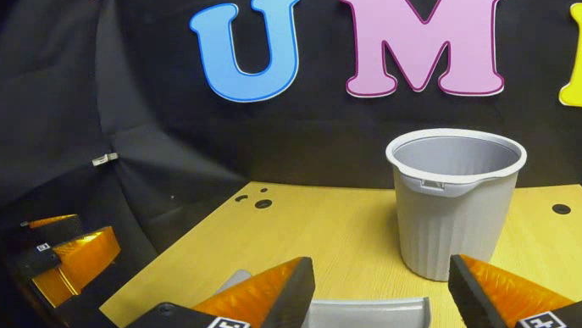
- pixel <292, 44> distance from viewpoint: 55.4 centimeters
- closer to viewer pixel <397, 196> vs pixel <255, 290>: Pixel <255, 290>
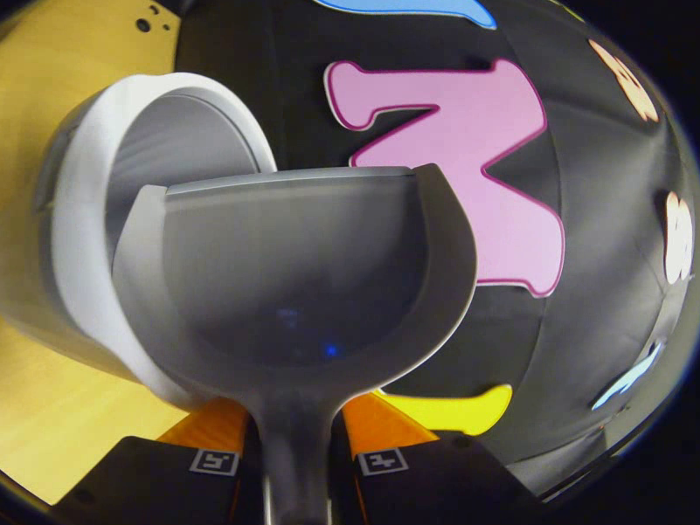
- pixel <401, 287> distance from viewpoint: 16.8 centimeters
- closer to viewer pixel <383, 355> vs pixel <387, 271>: Pixel <383, 355>
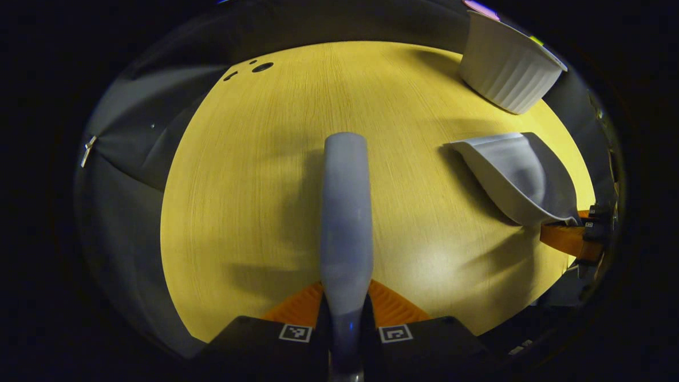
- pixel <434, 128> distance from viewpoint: 20.7 centimeters
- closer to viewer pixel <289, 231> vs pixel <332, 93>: Pixel <289, 231>
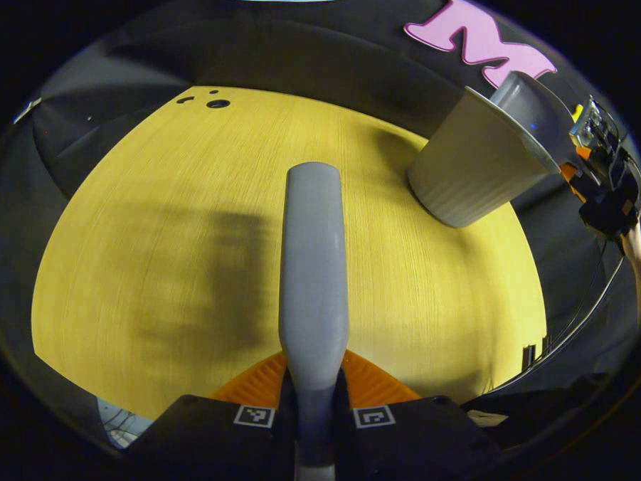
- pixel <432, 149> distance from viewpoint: 33.2 centimeters
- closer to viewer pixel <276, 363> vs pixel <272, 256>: Pixel <276, 363>
